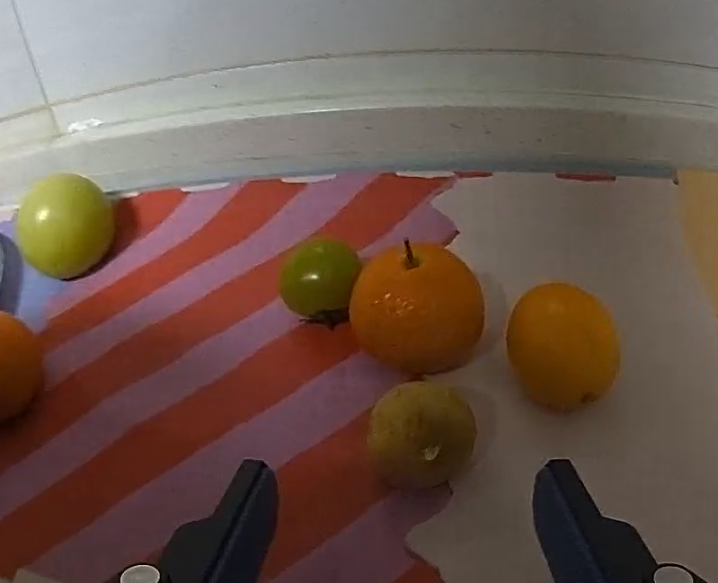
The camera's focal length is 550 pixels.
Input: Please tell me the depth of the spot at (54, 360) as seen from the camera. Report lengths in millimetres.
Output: Depth: 197 mm.
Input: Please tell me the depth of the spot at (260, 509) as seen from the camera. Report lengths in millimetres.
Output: Depth: 100 mm.
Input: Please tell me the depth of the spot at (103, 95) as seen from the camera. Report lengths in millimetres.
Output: Depth: 249 mm.
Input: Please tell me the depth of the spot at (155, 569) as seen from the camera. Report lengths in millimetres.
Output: Depth: 75 mm.
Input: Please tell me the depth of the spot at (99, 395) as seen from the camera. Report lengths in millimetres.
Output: Depth: 181 mm.
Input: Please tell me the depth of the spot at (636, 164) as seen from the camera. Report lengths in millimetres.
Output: Depth: 211 mm.
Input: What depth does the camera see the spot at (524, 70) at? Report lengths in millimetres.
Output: It's 209 mm away.
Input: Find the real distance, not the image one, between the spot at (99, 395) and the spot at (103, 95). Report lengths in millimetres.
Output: 157 mm or so.
